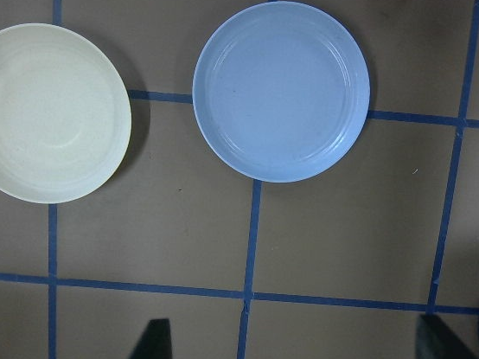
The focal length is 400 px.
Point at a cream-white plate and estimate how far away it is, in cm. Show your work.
Location: (47, 112)
Edge pixels: (57, 26), (57, 203)
Size in pixels = 203 - 26 = 177 px
Physical size ≈ 20.0 cm
Distance from the camera = focal length × physical size / size in pixels = 400 × 20.0 / 177 = 45.2 cm
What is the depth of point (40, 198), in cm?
47.5
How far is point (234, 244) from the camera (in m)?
0.507
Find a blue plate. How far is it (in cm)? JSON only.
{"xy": [281, 91], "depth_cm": 47.5}
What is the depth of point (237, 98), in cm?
47.3
